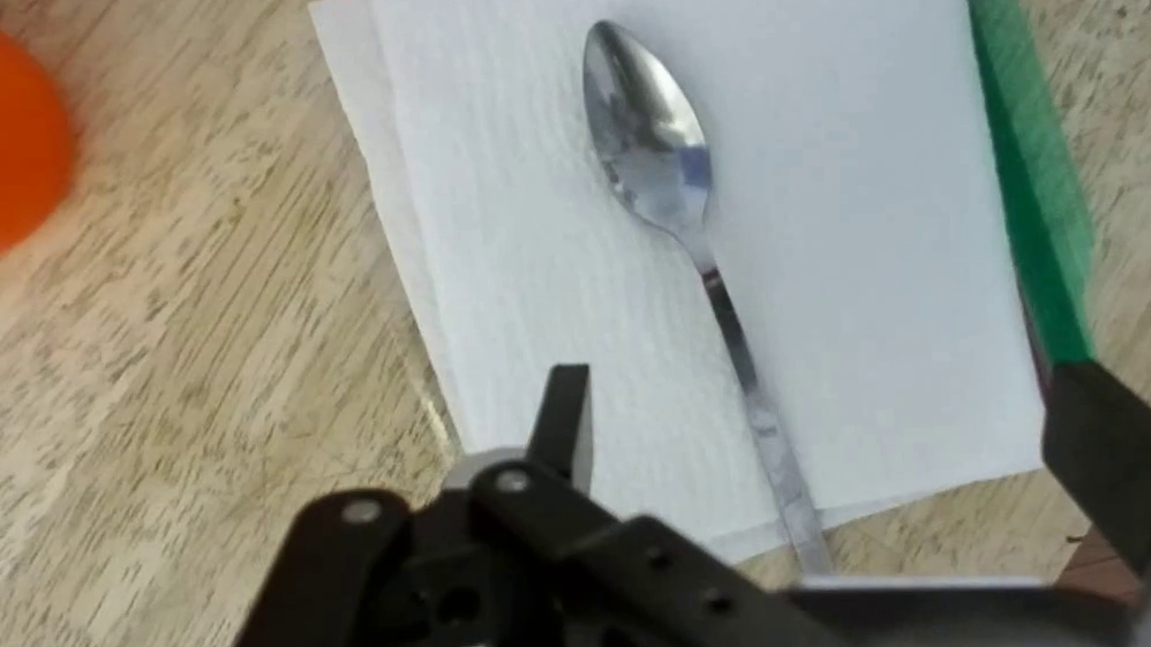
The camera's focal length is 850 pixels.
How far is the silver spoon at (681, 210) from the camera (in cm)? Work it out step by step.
Actual size: about 12.8 cm
Endpoints: (596, 24), (807, 487)
Size in the image = sqrt((807 - 596)^2 + (487 - 24)^2) = 509 px
Depth = focal length * actual size / size in the image = 850 * 12.8 / 509 = 21.4 cm
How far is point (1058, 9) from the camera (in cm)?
23.0
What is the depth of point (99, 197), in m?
0.210
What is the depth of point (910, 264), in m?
0.218
